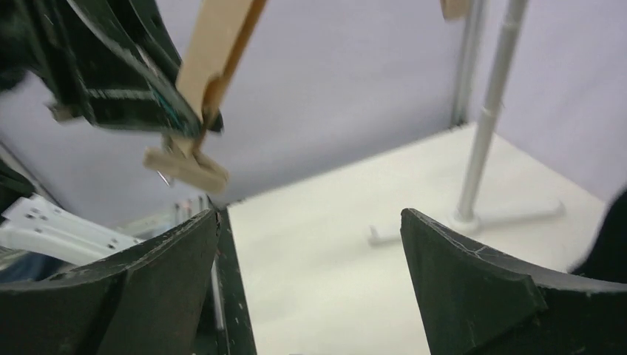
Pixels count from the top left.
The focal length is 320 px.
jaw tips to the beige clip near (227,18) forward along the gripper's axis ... 7.5 cm
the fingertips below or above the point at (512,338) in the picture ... above
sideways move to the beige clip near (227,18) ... left: 3.9 cm
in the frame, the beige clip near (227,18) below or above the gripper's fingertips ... above
